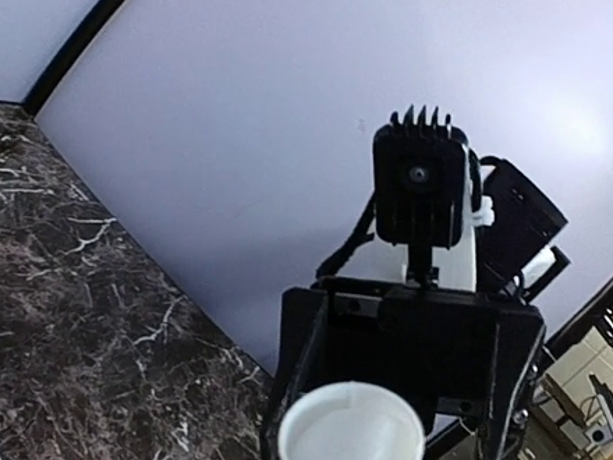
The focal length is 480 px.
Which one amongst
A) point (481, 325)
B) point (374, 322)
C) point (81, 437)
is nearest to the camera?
point (481, 325)

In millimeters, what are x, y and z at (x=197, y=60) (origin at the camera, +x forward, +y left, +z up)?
(784, 192, 293)

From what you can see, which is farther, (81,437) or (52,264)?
(52,264)

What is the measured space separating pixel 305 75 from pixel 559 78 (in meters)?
0.43

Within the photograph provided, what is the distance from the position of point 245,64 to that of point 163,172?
23.5 cm

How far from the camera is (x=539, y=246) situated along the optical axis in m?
0.25

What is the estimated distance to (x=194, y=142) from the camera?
0.80 meters

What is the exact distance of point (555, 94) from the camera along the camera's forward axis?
2.302 ft

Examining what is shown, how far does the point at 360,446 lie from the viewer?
0.07m

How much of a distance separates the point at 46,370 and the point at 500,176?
17.38 inches

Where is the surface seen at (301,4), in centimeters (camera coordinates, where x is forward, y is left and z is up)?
(74.5, 1.2, 37.7)

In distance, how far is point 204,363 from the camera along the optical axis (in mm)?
652

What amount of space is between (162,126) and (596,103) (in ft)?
2.48

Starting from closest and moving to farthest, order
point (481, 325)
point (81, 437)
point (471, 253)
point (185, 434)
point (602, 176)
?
point (481, 325) < point (471, 253) < point (81, 437) < point (185, 434) < point (602, 176)

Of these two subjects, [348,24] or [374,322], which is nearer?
[374,322]

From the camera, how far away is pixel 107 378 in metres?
0.48

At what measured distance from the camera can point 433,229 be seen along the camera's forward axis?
7.73 inches

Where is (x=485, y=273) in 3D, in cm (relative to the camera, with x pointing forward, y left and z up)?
(26.4, -10.4, -2.5)

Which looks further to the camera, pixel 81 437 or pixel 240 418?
pixel 240 418

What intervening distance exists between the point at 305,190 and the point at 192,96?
25.6cm

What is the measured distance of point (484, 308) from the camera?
19.0cm

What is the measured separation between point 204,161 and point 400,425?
2.552 feet

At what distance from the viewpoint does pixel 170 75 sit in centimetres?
79.5
